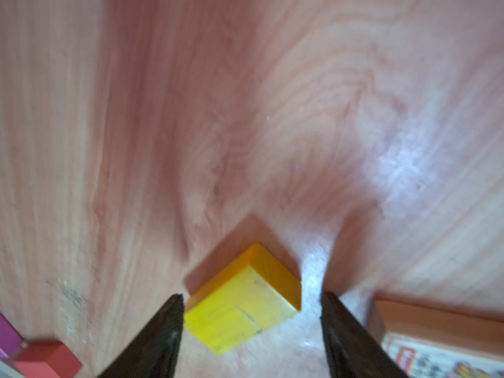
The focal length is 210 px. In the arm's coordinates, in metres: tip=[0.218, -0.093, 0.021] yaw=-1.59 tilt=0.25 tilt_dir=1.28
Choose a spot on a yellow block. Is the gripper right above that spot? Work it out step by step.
Yellow block: at (242, 314)
Going straight down, the gripper lands at: (255, 305)
Offset right in the picture ≈ -0.005 m
Offset up in the picture ≈ -0.003 m
Picture right, in the arm's axes = (cos(yaw), sin(yaw)) = (cos(-1.59), sin(-1.59)) = (-0.019, -1.000)
Picture up, in the arm's axes = (-sin(yaw), cos(yaw)) = (1.000, -0.019)
Move = offset right * picture right + offset up * picture up = -0.005 * (-0.019, -1.000) + (-0.003) * (1.000, -0.019) = (-0.003, 0.005) m
Target = tip + move = (0.218, -0.093) + (-0.003, 0.005) = (0.215, -0.088) m
Distance to move = sqrt((-0.003)^2 + 0.005^2) = 0.006 m
Lined up (within 0.02 m)? 0.006 < 0.02, so yes
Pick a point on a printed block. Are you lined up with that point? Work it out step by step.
Printed block: at (448, 346)
Going straight down, the gripper lands at: (255, 305)
Offset right in the picture ≈ 0.072 m
Offset up in the picture ≈ 0.003 m
Picture right, in the arm's axes = (cos(yaw), sin(yaw)) = (cos(-1.59), sin(-1.59)) = (-0.019, -1.000)
Picture up, in the arm's axes = (-sin(yaw), cos(yaw)) = (1.000, -0.019)
Move = offset right * picture right + offset up * picture up = 0.072 * (-0.019, -1.000) + 0.003 * (1.000, -0.019) = (0.002, -0.072) m
Target = tip + move = (0.218, -0.093) + (0.002, -0.072) = (0.220, -0.165) m
Distance to move = sqrt(0.002^2 + (-0.072)^2) = 0.072 m
Lined up (within 0.02 m)? 0.072 >= 0.02, so no
